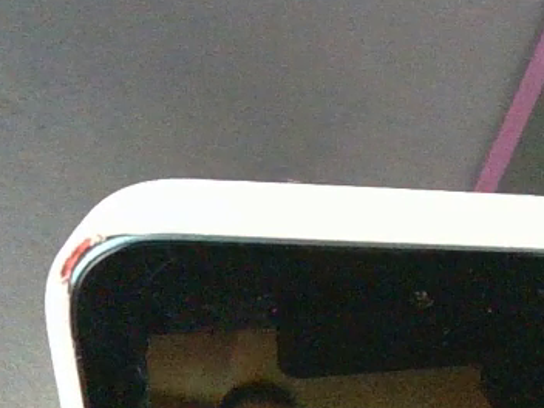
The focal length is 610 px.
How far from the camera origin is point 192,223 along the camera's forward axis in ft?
0.22

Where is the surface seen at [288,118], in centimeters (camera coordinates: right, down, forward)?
(0.7, -3.6, 26.2)

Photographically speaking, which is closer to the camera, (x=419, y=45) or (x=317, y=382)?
(x=317, y=382)

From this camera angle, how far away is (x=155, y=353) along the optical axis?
0.278 feet

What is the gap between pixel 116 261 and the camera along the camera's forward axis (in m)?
0.07

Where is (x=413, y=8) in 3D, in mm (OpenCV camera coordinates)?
(63, -87, 269)

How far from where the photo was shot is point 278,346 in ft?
0.28

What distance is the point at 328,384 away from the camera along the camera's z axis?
0.09 m

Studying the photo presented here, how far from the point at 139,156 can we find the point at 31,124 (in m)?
0.04

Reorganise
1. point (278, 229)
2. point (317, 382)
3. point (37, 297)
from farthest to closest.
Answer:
point (37, 297) → point (317, 382) → point (278, 229)

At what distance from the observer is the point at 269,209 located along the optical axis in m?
0.07

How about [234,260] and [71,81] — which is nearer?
[234,260]

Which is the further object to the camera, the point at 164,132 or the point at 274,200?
the point at 164,132

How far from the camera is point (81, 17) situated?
0.840 feet

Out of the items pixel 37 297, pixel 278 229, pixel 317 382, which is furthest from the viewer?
pixel 37 297

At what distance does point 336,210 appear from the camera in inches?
2.72

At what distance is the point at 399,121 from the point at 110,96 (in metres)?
0.12

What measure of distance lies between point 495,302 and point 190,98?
7.87 inches

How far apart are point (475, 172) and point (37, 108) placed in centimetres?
18.6

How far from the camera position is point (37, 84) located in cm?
25.3

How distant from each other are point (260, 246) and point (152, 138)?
196 millimetres

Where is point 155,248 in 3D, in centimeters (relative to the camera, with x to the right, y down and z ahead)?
(-1.3, 0.5, 7.2)

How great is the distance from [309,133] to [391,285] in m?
0.19
